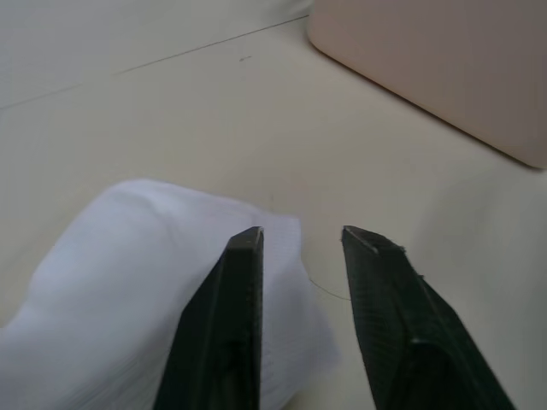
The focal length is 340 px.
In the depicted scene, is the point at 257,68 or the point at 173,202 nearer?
the point at 173,202

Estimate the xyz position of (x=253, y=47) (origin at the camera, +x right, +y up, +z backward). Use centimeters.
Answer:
(-1.5, 11.2, -24.1)

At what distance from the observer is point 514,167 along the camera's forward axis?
9.05 inches

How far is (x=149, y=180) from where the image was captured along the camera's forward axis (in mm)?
142

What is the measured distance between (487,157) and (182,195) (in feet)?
0.678

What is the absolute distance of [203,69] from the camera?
210 mm

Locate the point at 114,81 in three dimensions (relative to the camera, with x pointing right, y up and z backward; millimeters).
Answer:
(-87, 67, -184)

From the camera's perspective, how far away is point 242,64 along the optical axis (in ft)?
0.734

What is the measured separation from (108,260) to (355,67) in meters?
0.225

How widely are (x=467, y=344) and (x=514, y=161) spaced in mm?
231

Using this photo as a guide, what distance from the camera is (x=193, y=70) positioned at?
0.207 m

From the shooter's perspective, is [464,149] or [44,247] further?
[464,149]

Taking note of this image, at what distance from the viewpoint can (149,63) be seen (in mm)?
201

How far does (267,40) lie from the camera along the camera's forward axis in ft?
0.827

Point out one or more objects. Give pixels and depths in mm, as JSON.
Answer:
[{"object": "sock", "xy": [129, 257], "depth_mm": 119}]

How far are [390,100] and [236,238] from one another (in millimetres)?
201

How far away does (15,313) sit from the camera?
103 millimetres

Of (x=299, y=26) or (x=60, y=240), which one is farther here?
(x=299, y=26)
